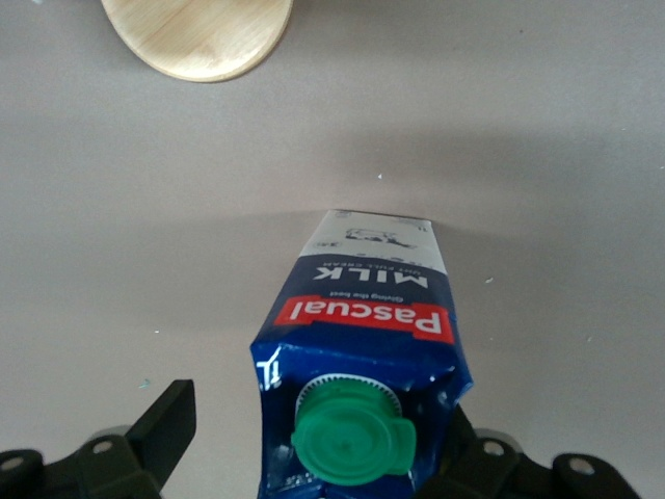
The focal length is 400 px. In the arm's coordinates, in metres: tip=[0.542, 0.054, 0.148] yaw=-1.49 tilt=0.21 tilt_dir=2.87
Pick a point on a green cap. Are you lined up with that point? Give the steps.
Green cap: at (351, 439)
Spot straight below the gripper: (310, 406)
Gap right in the image ~ 0.019 m
Gap up in the image ~ 0.022 m (measured in the arm's xy plane; from this camera angle, the point appears below the landing spot)
Image right, in the arm's axes = (cos(yaw), sin(yaw)) = (cos(-1.49), sin(-1.49)) = (0.081, -0.997)
Image up, in the arm's axes = (-sin(yaw), cos(yaw)) = (0.997, 0.081)
Move = gap right * image right + gap up * image up = 0.019 * (0.081, -0.997) + 0.022 * (0.997, 0.081) = (0.023, -0.017) m
New position = tip + move = (0.542, 0.054) + (0.023, -0.017) = (0.565, 0.037) m
Distance to move = sqrt(0.023**2 + (-0.017)**2) = 0.029 m
Lined up (within 0.02 m)? 0.029 >= 0.02, so no
